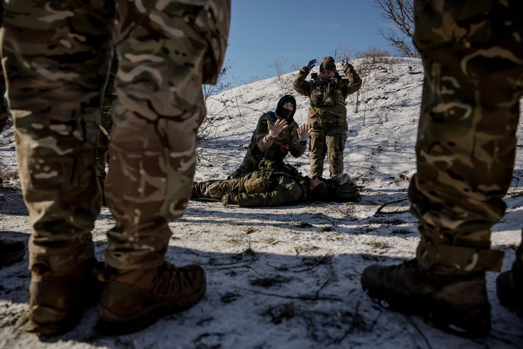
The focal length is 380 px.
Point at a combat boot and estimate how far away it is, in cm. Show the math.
Position in the image: (432, 297)
Opposite edges: (363, 275), (489, 314)
Apparent span = sqrt((489 - 363)**2 + (314 - 275)**2) = 132 px
Physical span ~ 32.5 cm
Depth = focal length * physical span / apparent span = 380 * 32.5 / 132 = 93.6 cm
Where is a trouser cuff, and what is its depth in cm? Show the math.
Position in the image: (459, 258)
Opposite edges: (416, 254), (502, 261)
Apparent span = sqrt((502 - 416)**2 + (261 - 254)**2) = 86 px
Physical span ~ 20.5 cm
Depth = focal length * physical span / apparent span = 380 * 20.5 / 86 = 90.6 cm
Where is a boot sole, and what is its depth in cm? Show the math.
Position in the image: (438, 314)
Opposite edges: (363, 289), (489, 330)
Apparent span = sqrt((489 - 363)**2 + (330 - 289)**2) = 133 px
Physical span ~ 32.3 cm
Depth = focal length * physical span / apparent span = 380 * 32.3 / 133 = 92.3 cm
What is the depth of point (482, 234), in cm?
89.6
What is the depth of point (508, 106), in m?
0.872
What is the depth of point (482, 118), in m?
0.871
